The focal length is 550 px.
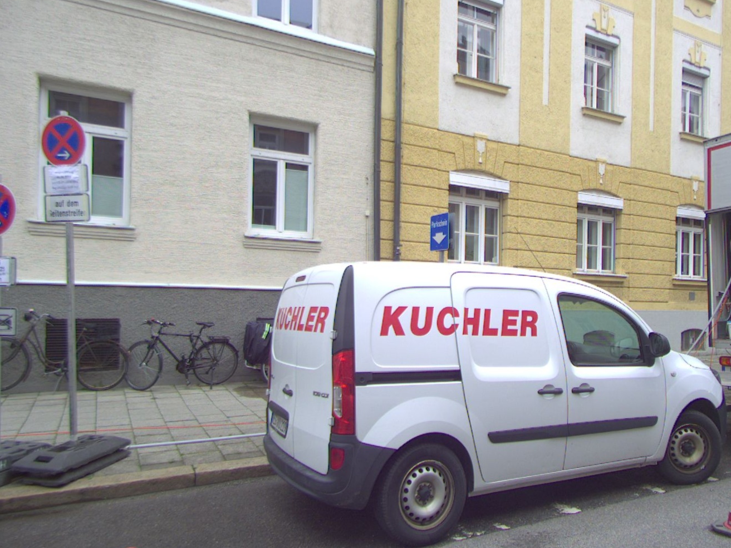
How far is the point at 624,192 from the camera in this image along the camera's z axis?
1347cm

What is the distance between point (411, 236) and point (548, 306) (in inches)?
266

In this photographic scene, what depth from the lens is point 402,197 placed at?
1064cm

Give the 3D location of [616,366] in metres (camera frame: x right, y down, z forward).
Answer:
(1.97, 0.70, 4.19)

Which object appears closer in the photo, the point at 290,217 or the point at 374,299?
the point at 374,299

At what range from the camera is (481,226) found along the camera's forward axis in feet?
40.4

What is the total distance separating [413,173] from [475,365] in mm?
7570

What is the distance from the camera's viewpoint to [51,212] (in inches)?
188

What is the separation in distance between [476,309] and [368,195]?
6.82 m

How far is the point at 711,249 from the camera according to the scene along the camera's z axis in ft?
25.5

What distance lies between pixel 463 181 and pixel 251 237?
4.53 meters

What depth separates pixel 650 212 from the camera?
45.4ft

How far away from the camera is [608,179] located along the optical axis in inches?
523

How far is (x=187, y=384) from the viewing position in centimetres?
843

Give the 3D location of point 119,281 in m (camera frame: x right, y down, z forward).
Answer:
(-3.67, 0.11, 8.45)

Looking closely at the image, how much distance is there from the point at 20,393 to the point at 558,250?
10.5m

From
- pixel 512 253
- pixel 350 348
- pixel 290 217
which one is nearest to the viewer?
pixel 350 348

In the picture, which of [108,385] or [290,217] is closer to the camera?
[108,385]

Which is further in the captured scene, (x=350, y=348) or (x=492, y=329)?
(x=492, y=329)

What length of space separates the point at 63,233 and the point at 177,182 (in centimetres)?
177

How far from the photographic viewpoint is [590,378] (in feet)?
13.2

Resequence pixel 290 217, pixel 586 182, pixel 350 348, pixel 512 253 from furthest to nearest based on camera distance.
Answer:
pixel 586 182 > pixel 512 253 > pixel 290 217 > pixel 350 348

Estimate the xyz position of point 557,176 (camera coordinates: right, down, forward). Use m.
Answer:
(4.41, -2.16, 12.43)
